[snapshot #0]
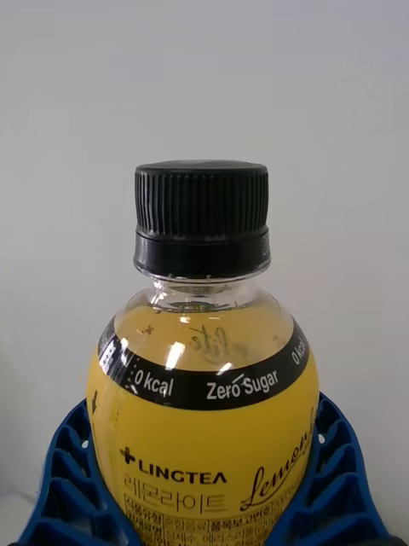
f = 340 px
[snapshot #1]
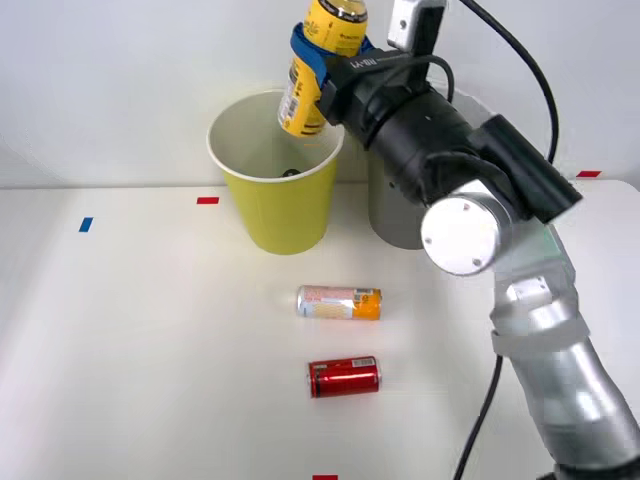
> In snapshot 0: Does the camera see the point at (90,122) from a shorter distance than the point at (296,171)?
No
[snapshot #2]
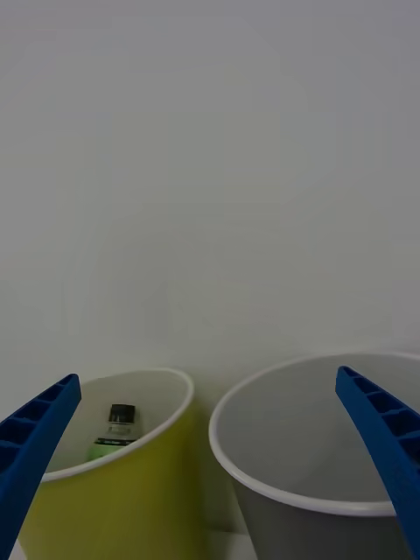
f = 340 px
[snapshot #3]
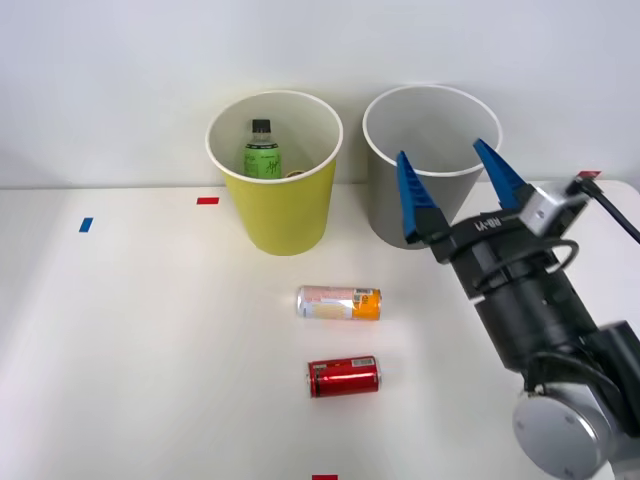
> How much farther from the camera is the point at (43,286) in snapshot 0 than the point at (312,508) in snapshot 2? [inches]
8.6 inches
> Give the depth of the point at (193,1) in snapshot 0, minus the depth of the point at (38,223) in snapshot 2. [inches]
-7.3 inches
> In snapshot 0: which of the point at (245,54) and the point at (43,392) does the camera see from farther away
The point at (43,392)
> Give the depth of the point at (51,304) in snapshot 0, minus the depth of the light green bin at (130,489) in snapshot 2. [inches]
4.7 inches
